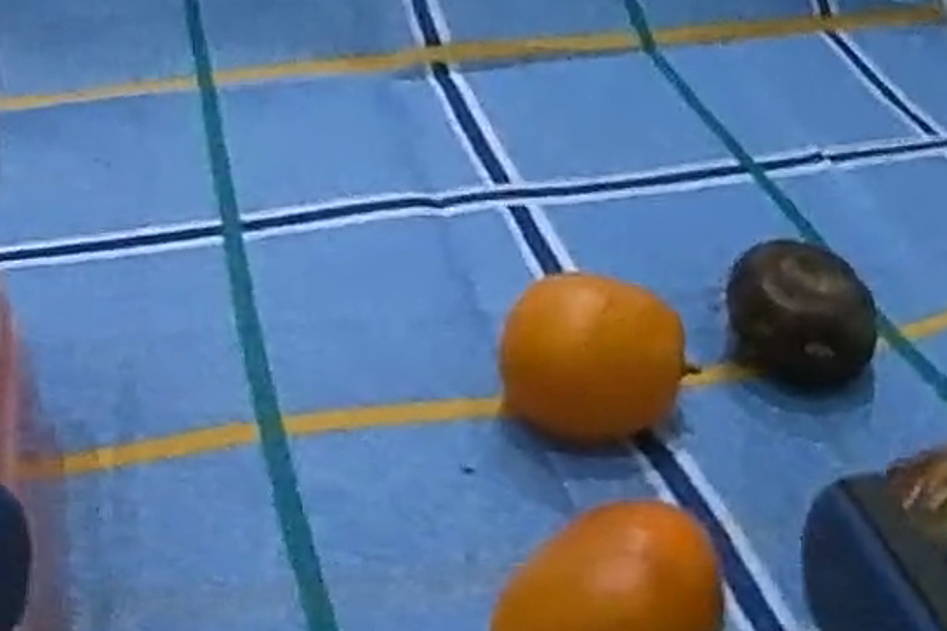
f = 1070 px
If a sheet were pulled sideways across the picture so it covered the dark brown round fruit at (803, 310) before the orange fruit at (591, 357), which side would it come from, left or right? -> Right.
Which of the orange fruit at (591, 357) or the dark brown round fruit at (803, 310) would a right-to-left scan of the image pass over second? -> The orange fruit.
